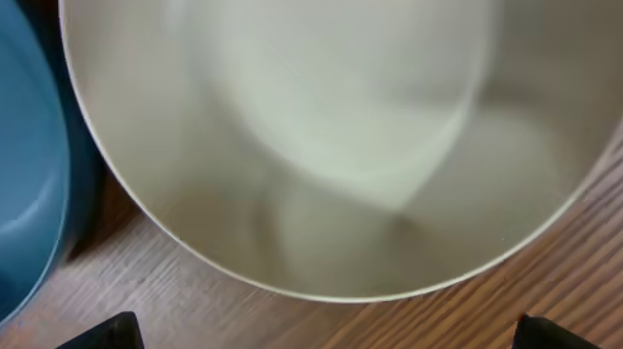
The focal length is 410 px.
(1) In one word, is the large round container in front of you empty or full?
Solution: Empty
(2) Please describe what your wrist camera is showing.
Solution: A cream-coloured, bowl-like container sits on a brown wood-grain surface, with part of a blue container at the left and two dark gripper tips at the bottom edge.
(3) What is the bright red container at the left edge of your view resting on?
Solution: The container at the left edge is blue, not red, and it appears to rest on a brown wood-grain surface.
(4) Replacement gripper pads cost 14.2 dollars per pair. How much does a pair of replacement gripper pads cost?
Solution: A pair of replacement gripper pads costs 14.2 dollars.
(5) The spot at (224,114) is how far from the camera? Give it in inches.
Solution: Roughly 7.9 inches.
